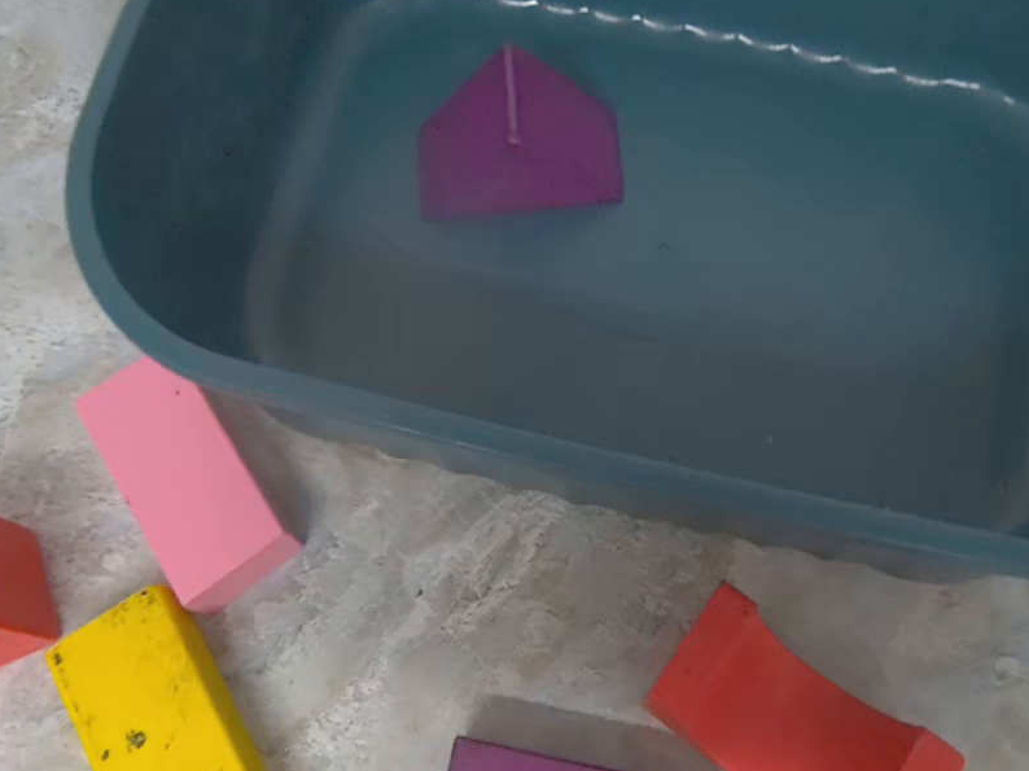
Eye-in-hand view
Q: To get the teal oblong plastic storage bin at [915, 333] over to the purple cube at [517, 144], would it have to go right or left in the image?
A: left
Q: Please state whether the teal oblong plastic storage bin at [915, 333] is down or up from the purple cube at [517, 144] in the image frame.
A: down
